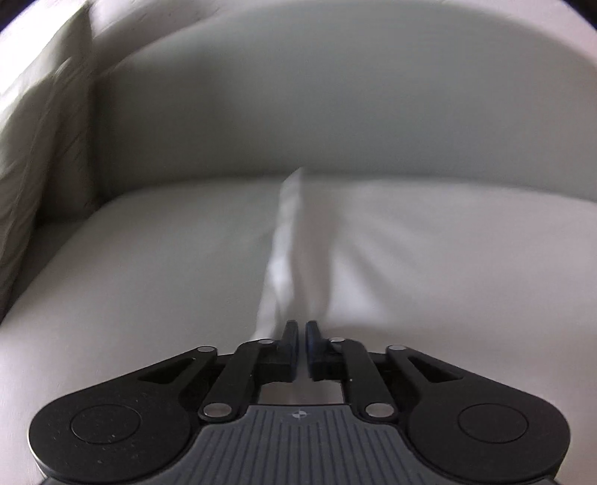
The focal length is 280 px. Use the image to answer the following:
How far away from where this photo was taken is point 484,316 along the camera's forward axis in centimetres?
15.8

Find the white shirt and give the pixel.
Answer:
(428, 254)

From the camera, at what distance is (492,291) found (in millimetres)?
170

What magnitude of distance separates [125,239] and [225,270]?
16.5 centimetres

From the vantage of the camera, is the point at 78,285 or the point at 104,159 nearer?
the point at 78,285

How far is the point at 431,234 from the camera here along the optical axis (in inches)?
8.70

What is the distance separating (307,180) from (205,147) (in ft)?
0.526

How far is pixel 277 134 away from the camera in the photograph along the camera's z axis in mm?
324

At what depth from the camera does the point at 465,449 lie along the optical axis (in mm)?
42

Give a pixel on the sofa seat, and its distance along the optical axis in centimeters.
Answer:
(149, 261), 24.6 centimeters

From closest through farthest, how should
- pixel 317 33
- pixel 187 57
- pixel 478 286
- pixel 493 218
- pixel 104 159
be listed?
pixel 478 286 → pixel 493 218 → pixel 317 33 → pixel 187 57 → pixel 104 159

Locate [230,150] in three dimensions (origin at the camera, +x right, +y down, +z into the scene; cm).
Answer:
(-9.5, -15.5, 34.6)

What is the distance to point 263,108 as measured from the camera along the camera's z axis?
31.7 cm

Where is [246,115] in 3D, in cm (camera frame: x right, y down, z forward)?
(-7.1, -19.8, 32.5)

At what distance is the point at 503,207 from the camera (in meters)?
0.239

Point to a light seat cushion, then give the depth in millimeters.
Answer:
(130, 261), 251 millimeters

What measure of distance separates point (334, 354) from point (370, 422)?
0.046 meters

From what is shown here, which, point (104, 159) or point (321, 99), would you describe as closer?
point (321, 99)

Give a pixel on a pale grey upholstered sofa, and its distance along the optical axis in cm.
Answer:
[335, 111], 29.8 cm

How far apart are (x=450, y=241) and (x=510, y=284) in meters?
0.064

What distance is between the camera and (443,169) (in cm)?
28.7
